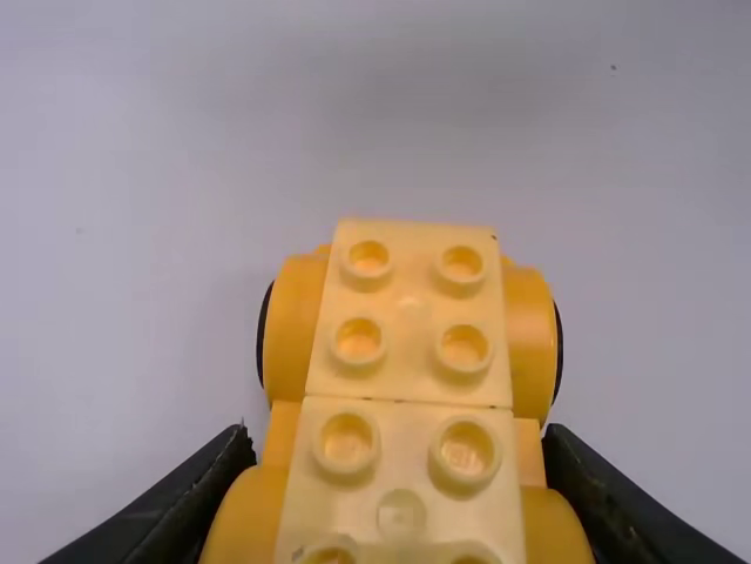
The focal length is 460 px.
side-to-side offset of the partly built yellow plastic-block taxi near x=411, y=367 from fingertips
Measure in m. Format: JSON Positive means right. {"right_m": 0.004}
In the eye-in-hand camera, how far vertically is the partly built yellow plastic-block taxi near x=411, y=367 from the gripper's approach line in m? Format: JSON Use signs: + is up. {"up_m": 0.029}
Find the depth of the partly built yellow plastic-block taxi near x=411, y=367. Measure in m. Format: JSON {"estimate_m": 0.073}
